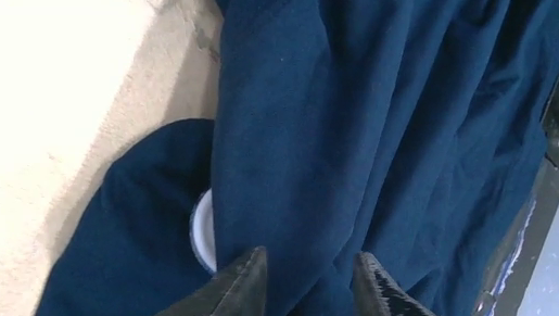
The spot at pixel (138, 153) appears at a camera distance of 19 cm.
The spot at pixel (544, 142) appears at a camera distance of 36 cm.
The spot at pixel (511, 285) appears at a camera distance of 39 cm.
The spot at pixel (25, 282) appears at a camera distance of 18 cm.
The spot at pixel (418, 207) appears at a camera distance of 26 cm.
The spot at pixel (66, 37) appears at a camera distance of 17 cm.
